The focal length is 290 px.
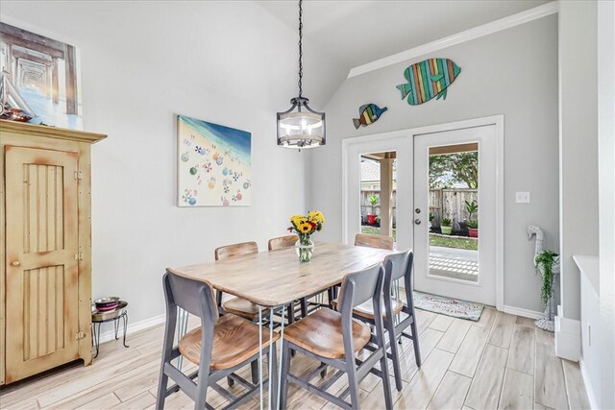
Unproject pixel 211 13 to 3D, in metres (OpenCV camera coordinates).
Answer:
(-0.83, -1.65, 2.51)

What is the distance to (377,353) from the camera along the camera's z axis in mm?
1598

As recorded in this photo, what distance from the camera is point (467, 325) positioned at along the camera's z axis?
107 inches

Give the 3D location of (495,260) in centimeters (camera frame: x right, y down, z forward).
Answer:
(200, 59, 310)

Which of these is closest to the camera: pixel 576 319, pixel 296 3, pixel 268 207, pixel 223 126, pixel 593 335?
pixel 593 335

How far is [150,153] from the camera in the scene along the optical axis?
2695 millimetres

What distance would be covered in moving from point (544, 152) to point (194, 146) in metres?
3.45

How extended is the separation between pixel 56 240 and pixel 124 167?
0.83 metres

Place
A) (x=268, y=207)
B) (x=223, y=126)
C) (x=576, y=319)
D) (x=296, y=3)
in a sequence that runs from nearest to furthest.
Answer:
(x=576, y=319), (x=296, y=3), (x=223, y=126), (x=268, y=207)

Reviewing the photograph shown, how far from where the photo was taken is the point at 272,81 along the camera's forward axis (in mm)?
3494

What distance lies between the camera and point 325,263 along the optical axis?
2.06 metres

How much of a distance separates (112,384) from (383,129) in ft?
12.1

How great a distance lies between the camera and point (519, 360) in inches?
84.0

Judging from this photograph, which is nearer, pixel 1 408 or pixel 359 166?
pixel 1 408

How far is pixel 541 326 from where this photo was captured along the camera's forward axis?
2627 mm

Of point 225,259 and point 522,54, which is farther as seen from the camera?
point 522,54

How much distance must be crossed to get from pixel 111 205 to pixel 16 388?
1.32 metres

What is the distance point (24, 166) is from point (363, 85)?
11.8ft

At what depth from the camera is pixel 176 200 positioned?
2.90 meters

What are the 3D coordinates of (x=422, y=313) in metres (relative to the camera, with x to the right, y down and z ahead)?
(1.19, 1.13, 3.02)

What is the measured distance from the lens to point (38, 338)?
1849 mm

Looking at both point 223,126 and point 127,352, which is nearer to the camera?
point 127,352

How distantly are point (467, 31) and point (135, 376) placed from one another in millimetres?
4360
